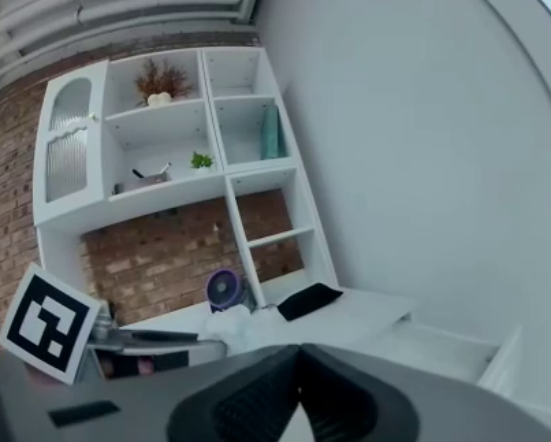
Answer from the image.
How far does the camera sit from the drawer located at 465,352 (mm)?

246 mm.

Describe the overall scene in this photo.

A white shelving unit stands above a white desk, against a brick wall with a plain pale wall to the right. The shelves hold a few items, including a reddish-brown dried plant and a small green plant. Dark gripper parts and a black-and-white square marker appear in the foreground.

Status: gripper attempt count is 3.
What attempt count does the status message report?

3 attempts

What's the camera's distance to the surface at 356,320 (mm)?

432 mm.

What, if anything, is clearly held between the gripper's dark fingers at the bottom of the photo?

Nothing clearly visible

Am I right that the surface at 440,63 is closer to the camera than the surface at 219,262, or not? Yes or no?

Yes.

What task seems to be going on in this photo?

Unclear; possibly tidying a desk or drawer

